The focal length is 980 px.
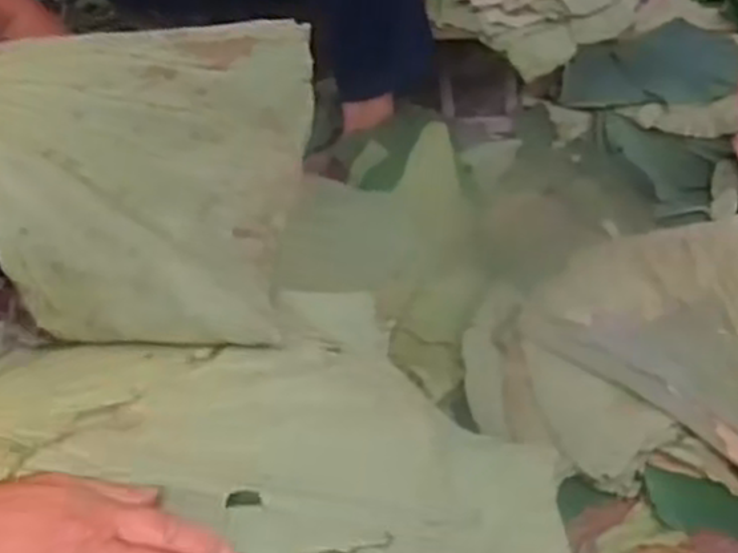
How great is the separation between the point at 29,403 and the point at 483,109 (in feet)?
3.766

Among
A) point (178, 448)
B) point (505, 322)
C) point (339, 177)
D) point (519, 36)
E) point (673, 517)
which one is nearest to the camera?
point (178, 448)

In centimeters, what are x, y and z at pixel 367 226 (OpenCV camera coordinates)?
(0.2, -7.4, 146.9)

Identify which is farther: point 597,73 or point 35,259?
point 597,73

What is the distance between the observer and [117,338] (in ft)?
2.386

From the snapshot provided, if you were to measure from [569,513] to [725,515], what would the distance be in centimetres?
17.0

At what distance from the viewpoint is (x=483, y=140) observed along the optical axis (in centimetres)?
156.9

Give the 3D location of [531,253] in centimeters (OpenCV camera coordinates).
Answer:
(22.6, -3.2, 134.5)

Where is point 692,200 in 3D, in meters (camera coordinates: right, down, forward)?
(0.469, -0.111, 1.375)

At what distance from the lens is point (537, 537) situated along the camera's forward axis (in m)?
0.680

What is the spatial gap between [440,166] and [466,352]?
462 millimetres

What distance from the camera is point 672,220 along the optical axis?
1.347 m

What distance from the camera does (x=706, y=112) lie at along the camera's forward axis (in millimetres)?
1578

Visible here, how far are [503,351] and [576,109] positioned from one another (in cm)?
64.2

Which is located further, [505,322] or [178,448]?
[505,322]

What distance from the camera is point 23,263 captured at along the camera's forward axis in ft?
2.234

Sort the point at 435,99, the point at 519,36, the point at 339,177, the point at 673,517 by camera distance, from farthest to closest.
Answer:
1. the point at 435,99
2. the point at 339,177
3. the point at 519,36
4. the point at 673,517

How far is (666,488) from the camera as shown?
1.039 meters

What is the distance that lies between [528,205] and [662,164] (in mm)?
230

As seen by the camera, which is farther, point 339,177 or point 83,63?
point 339,177

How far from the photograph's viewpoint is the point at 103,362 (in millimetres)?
712

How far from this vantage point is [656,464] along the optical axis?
1.056 m

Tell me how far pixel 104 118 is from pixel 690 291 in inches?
32.01
